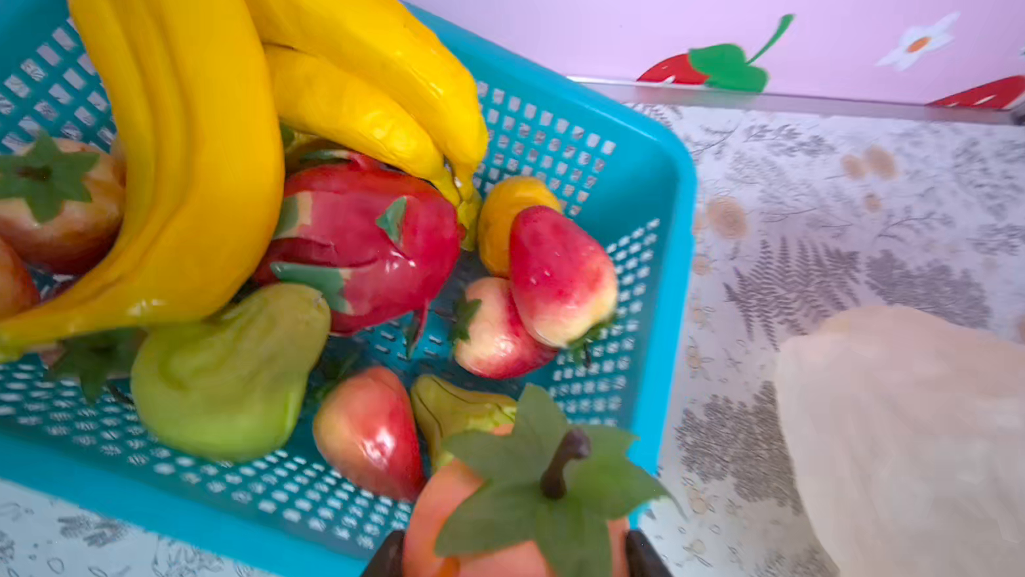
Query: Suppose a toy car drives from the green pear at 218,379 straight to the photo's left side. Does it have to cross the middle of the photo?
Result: no
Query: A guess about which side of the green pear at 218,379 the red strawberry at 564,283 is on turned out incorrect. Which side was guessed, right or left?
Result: left
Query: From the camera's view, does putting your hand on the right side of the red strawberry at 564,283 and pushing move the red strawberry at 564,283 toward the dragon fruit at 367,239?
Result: yes
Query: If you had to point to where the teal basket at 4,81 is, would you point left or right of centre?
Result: left
